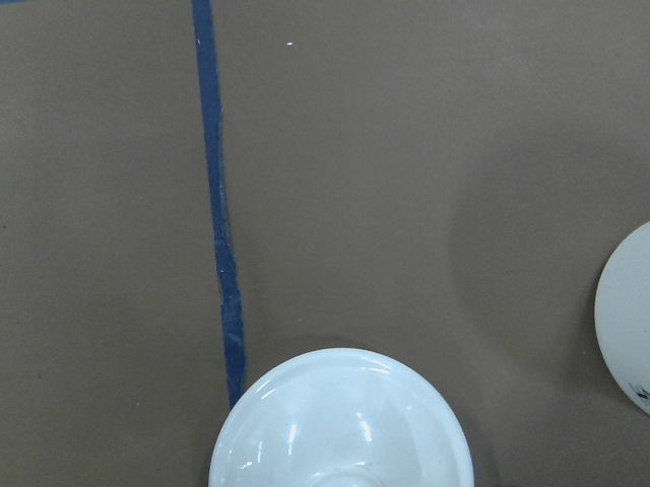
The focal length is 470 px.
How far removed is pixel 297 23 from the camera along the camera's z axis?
23.0 centimetres

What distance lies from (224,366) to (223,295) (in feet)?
0.103

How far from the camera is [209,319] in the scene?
21.3 cm

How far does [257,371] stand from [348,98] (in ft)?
0.439

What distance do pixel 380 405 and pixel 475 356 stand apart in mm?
53

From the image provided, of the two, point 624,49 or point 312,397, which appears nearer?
point 312,397

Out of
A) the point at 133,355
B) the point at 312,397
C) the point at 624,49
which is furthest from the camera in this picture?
the point at 624,49

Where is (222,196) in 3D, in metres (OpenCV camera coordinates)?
(-0.047, -0.023, 0.218)

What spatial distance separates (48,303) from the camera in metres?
0.213

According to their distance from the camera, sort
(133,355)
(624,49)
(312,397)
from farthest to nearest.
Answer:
(624,49), (133,355), (312,397)

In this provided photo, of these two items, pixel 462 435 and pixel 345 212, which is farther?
pixel 345 212

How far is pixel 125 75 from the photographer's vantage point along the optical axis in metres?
0.225

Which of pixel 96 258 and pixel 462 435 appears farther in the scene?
pixel 96 258

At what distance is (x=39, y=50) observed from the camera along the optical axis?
0.226 m

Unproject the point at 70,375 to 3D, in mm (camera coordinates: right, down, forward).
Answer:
(-113, 58, 209)

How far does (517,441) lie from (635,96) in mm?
173

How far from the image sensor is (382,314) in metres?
0.214

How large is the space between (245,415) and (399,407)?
6.2 cm

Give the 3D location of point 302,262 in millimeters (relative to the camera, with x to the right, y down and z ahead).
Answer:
(-11, 7, 216)

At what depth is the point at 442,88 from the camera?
227 mm

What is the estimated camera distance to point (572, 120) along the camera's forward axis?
22.6cm

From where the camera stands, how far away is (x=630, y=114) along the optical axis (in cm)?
22.7

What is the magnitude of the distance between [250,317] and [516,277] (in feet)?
0.403
